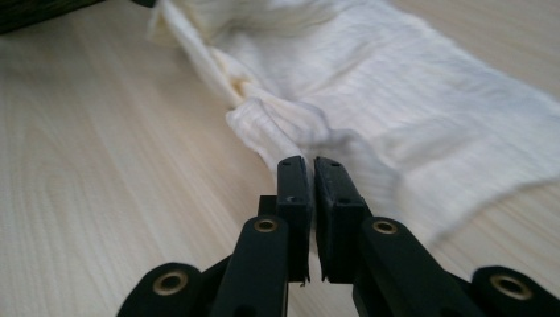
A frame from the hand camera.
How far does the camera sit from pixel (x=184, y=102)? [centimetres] 21.1 centimetres, roughly.
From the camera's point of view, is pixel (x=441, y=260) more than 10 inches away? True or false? false
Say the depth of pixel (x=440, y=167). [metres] Estimated at 0.173 metres.
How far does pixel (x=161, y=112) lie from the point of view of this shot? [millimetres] Roughly 207 millimetres from the viewpoint.
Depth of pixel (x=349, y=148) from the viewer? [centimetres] Its depth is about 18.0 centimetres.
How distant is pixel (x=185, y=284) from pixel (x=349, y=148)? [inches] Close to 5.6 inches.
